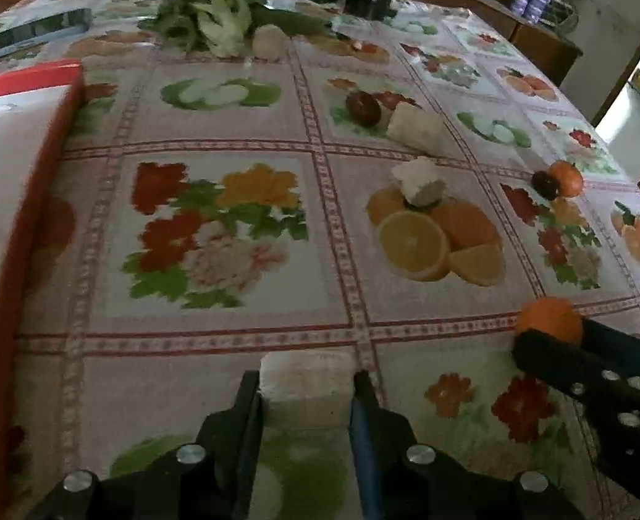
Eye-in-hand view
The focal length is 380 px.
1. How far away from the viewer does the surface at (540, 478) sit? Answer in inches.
2.4
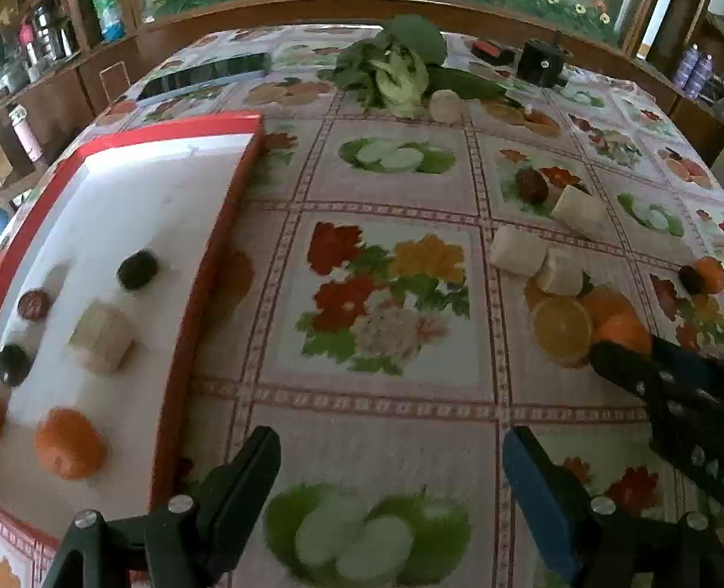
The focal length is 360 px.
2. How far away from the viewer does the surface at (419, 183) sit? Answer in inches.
9.4
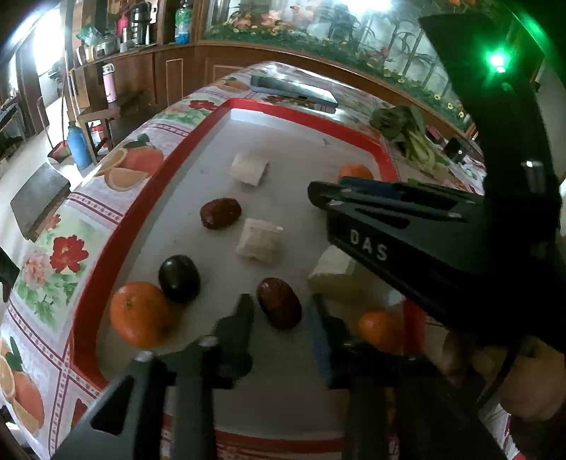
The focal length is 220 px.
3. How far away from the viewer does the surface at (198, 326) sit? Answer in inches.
4.5
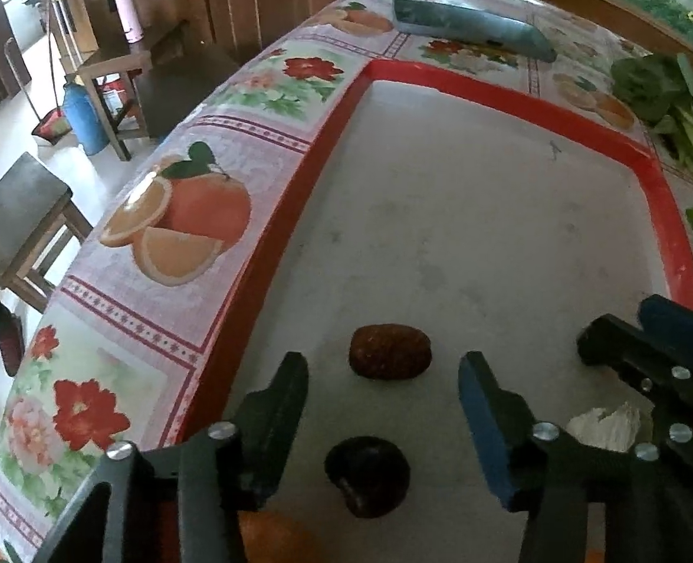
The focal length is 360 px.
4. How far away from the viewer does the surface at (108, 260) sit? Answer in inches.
5.8
